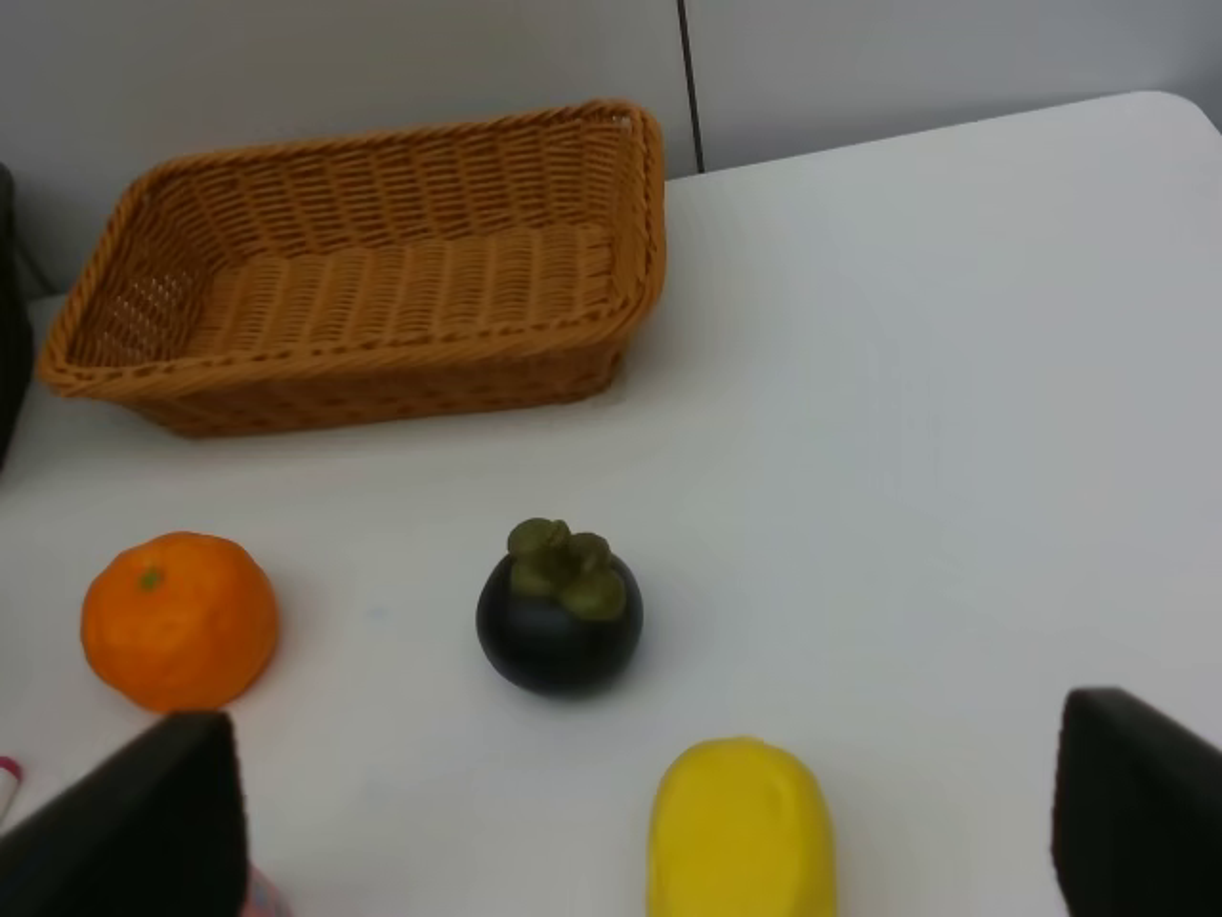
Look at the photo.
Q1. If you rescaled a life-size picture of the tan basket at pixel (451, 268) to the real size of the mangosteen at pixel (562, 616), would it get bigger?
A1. No.

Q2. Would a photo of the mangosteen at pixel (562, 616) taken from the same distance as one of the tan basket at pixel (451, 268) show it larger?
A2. No.

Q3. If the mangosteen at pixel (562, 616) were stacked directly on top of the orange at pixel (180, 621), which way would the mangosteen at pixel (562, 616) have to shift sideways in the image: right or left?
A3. Left.

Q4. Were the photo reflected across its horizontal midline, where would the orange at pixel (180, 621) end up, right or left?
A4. Left.

